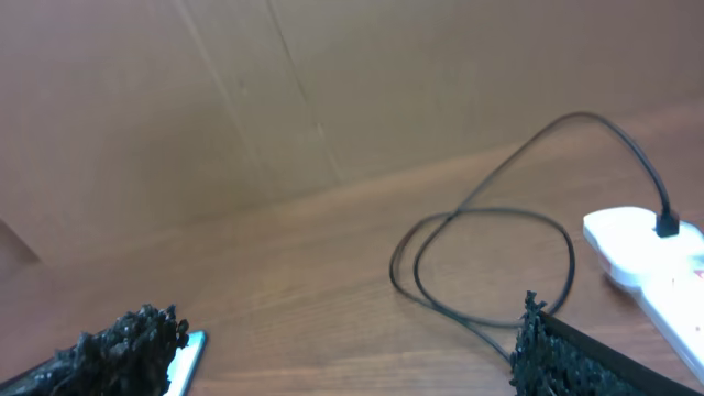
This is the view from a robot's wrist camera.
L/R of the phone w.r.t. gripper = Left
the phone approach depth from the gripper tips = 9 inches
